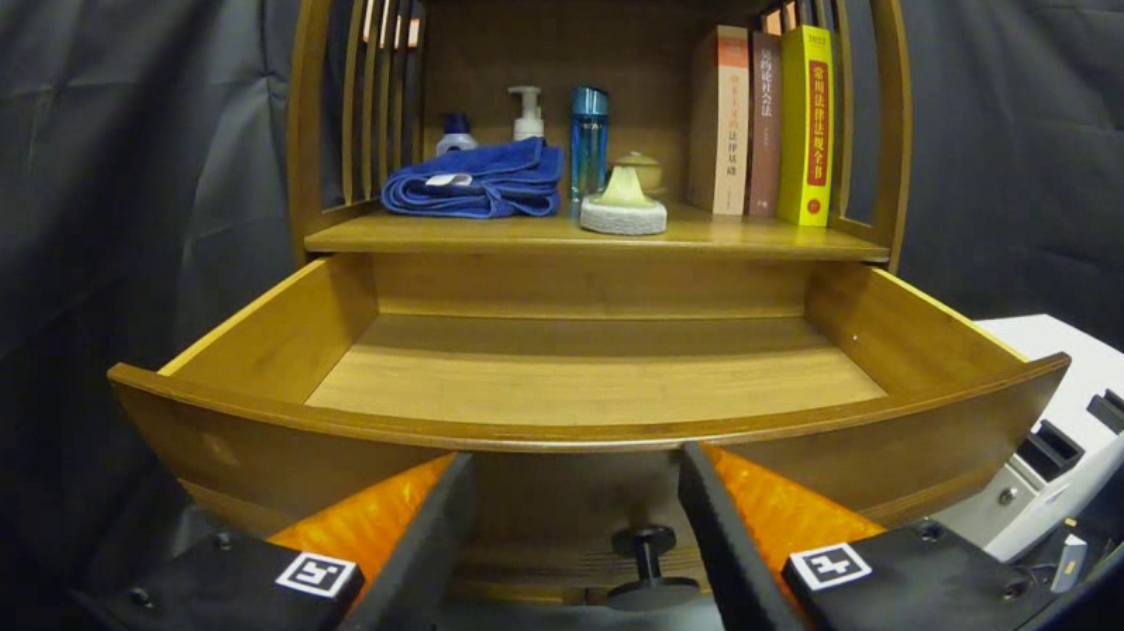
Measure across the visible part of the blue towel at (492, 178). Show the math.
True size ~ 18.9 cm
Opposite edges: (386, 182), (559, 176)
Size in pixels = sqrt((559 - 386)**2 + (182 - 176)**2) = 173 px
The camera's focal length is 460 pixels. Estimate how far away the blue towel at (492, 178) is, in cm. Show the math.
Distance from the camera = focal length * true size / size in pixels = 460 * 18.9 / 173 = 50.3 cm
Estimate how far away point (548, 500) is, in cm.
14.7
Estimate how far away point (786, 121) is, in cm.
49.9
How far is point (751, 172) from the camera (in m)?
0.535
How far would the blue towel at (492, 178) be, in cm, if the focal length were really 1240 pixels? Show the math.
Distance from the camera = focal length * true size / size in pixels = 1240 * 18.9 / 173 = 135.5 cm
